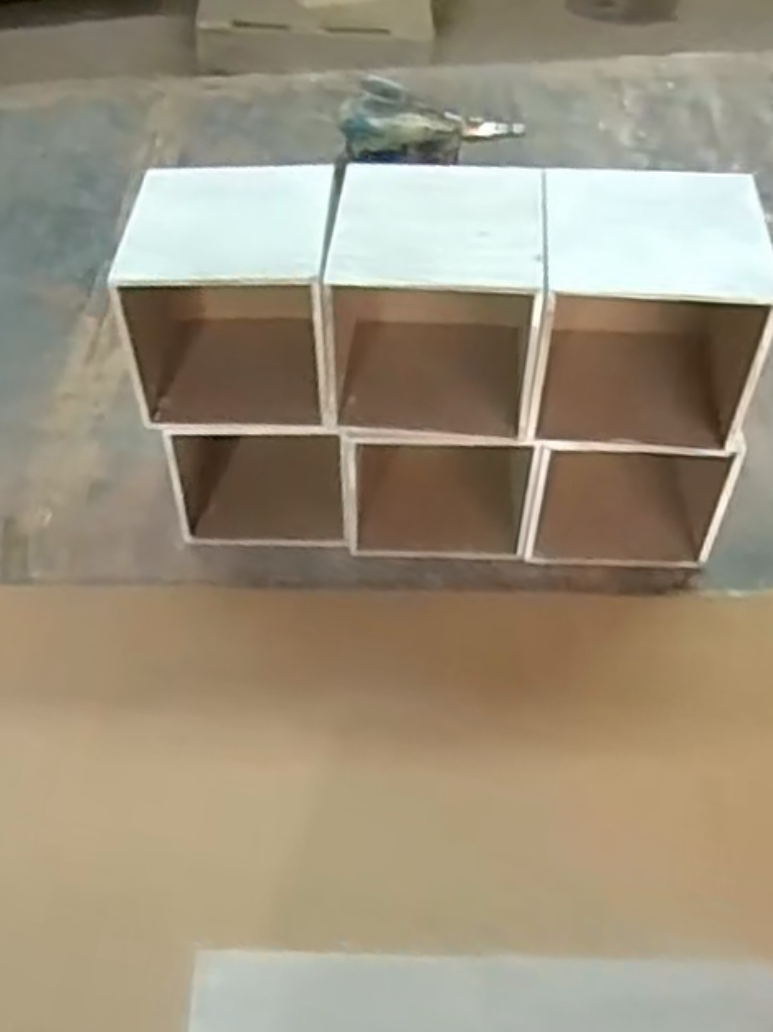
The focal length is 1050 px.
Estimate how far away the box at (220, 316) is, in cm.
61.6
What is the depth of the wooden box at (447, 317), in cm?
60.2
